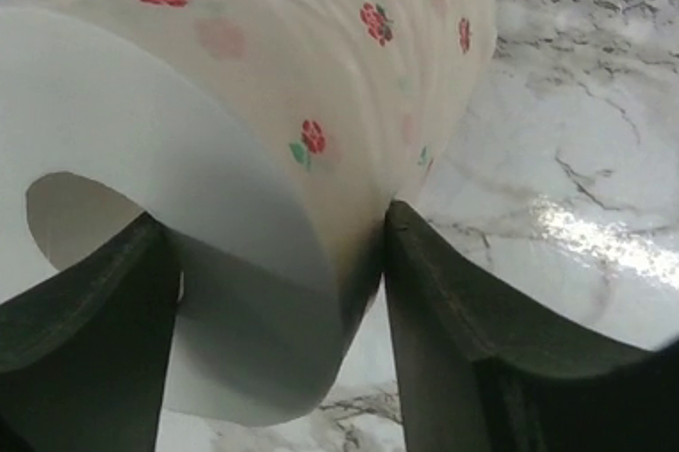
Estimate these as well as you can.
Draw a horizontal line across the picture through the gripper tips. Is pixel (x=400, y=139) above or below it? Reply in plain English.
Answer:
In the picture, pixel (x=400, y=139) is above the gripper tips.
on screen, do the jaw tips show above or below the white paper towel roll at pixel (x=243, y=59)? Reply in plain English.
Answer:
In the shot, the jaw tips are below the white paper towel roll at pixel (x=243, y=59).
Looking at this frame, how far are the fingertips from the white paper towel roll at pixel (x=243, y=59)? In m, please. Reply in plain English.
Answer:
Measured from the fingertips, the white paper towel roll is 0.044 meters away.
